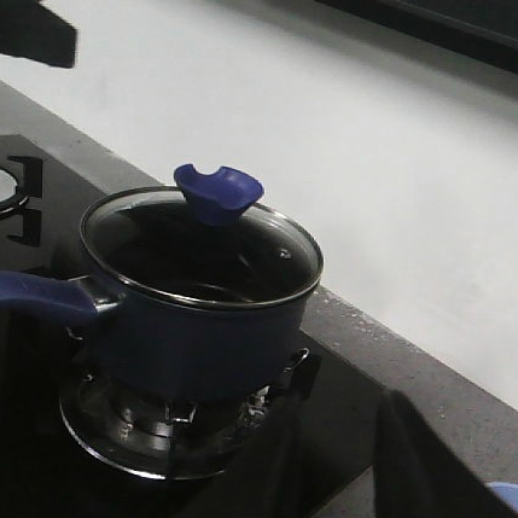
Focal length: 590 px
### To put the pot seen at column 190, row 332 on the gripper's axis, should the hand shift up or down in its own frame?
down

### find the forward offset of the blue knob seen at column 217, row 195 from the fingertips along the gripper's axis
29.1 cm

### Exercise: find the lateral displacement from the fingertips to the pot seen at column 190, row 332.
9.4 cm left

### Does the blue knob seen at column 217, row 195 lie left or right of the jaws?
left

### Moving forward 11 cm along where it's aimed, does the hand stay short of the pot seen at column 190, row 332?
yes

